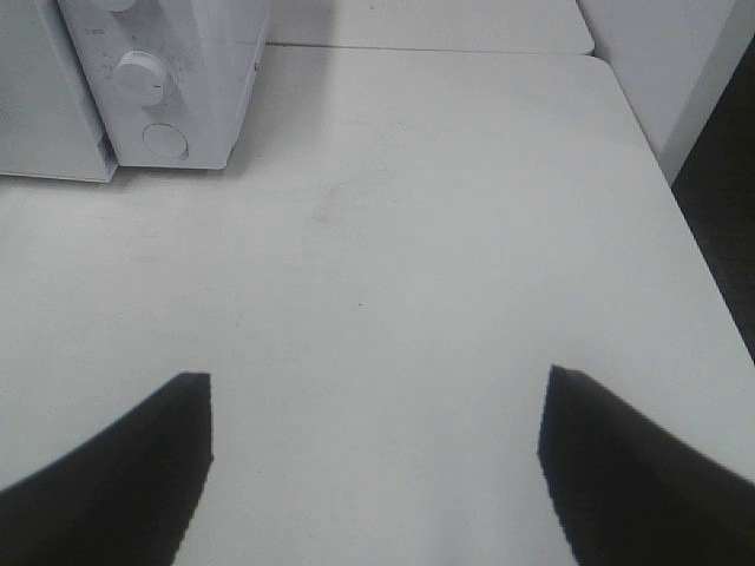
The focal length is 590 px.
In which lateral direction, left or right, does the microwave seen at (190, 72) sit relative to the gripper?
left
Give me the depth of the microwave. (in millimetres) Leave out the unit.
451
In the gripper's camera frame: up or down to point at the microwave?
up
